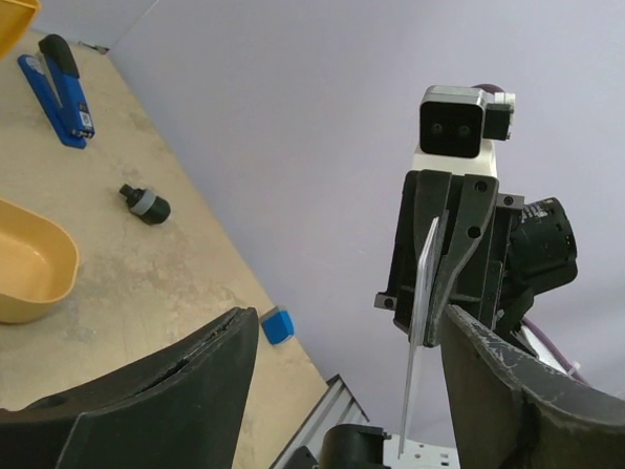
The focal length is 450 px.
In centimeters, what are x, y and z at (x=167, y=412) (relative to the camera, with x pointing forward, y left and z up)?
(8.5, 2.6, -3.2)

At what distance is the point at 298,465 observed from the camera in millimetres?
585

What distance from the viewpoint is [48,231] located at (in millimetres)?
479

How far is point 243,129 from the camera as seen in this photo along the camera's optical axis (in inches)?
31.52

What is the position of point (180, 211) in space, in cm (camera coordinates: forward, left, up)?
(74.1, 20.3, 3.6)

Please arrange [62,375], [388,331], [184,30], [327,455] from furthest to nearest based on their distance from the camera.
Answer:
[184,30]
[388,331]
[327,455]
[62,375]

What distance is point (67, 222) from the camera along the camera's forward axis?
1.809ft

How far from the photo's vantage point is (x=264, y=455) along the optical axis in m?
0.563

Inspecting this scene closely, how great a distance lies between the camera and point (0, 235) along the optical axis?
1.541 feet

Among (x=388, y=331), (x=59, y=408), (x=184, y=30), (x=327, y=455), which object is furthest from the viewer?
(x=184, y=30)

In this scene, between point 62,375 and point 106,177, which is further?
point 106,177

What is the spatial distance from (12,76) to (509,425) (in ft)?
2.403

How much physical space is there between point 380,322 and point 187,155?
1.491ft

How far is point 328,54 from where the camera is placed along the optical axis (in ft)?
2.418

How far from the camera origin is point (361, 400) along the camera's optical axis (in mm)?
784

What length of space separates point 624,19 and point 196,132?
2.364ft

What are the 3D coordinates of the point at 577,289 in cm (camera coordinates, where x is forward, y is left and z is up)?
(69.9, -44.2, -9.1)

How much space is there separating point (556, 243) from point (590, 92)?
0.465m

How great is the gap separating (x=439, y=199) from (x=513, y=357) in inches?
7.33

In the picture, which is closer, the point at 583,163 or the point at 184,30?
the point at 583,163

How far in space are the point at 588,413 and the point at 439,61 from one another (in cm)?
70.9

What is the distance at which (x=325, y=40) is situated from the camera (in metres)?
0.736

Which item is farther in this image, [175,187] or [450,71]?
[175,187]
